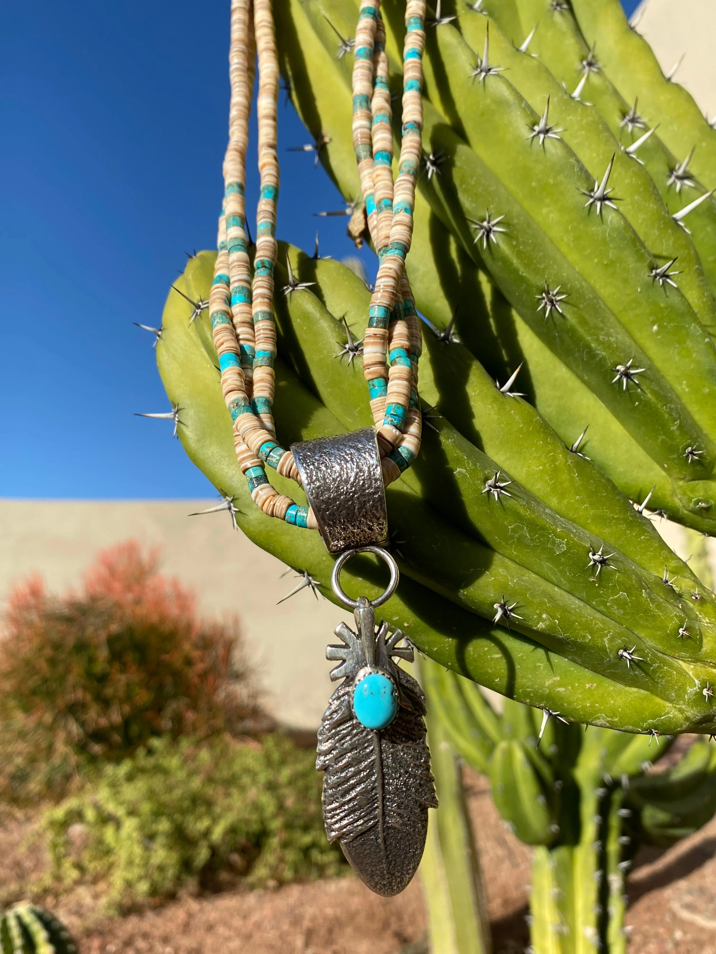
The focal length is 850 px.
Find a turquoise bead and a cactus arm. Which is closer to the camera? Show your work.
Turquoise bead: at (375, 700), depth ≈ 15.0 cm
Cactus arm: at (412, 600), depth ≈ 17.0 cm
Compare the depths: 15.0 < 17.0
Closer to the camera: turquoise bead
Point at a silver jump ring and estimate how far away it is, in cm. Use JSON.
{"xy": [365, 550], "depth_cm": 15.5}
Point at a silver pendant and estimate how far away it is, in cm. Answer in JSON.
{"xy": [371, 684], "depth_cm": 15.0}
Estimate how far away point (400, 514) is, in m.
0.16
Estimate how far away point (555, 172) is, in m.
0.20
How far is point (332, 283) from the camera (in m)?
0.20
